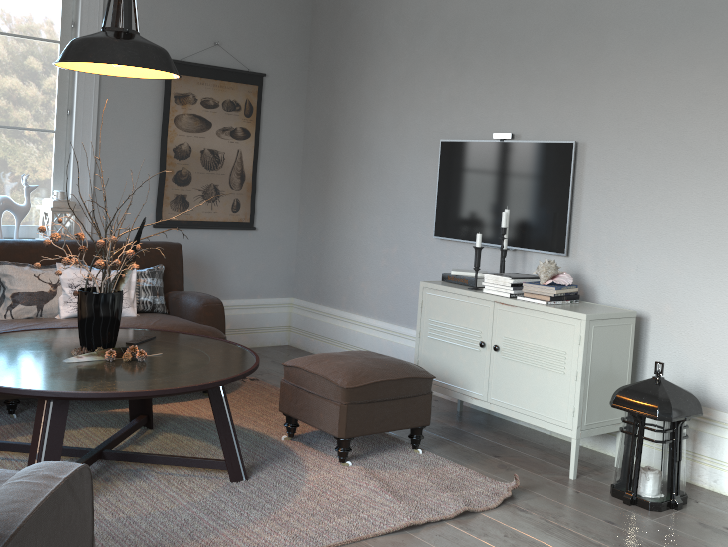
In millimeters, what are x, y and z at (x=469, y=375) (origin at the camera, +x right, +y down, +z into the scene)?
(541, 523, 4555)

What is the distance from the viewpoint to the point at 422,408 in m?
4.19

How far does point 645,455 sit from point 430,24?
3059 millimetres

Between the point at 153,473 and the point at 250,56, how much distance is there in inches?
138

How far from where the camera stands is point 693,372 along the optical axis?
4.10 meters

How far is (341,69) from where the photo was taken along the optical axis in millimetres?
6291

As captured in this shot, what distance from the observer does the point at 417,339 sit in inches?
192

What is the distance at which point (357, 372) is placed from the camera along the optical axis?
158 inches

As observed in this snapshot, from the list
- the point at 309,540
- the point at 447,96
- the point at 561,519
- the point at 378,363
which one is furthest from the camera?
the point at 447,96

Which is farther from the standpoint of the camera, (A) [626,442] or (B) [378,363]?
(B) [378,363]

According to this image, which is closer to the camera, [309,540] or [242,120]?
[309,540]

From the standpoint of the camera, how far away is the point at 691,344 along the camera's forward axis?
4.10 meters

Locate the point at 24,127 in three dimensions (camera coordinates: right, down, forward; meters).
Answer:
(-2.09, -0.90, 5.51)

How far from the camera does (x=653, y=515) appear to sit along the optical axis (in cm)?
364

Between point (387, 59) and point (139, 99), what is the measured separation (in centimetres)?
167

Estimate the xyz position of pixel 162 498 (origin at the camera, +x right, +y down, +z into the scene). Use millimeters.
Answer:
(-774, 862, 3495)

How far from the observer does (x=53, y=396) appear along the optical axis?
311 centimetres

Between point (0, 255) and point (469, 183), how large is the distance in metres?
2.65

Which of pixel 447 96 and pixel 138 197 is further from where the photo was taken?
pixel 138 197

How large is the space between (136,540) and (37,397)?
1.96ft

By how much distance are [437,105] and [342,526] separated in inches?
117

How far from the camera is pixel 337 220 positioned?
20.8 feet

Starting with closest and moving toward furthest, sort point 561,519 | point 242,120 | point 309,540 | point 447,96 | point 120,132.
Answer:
point 309,540
point 561,519
point 447,96
point 120,132
point 242,120
